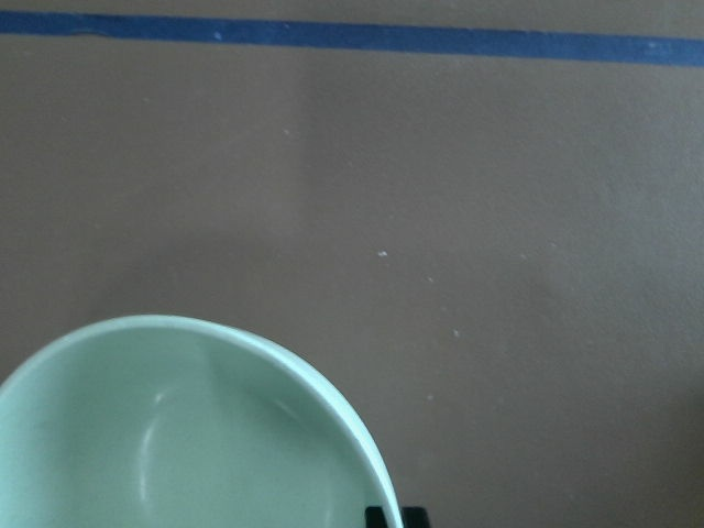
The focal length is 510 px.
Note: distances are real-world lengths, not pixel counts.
the point at (683, 509) / the point at (658, 162) distance:
5.1 in
distance the point at (260, 260) to the point at (484, 449):
4.6 in
Euclidean distance the point at (166, 389) to the point at (398, 245):
4.1 in
estimated depth of the point at (658, 162):
7.6 in
depth at the point at (683, 509):
7.4 in
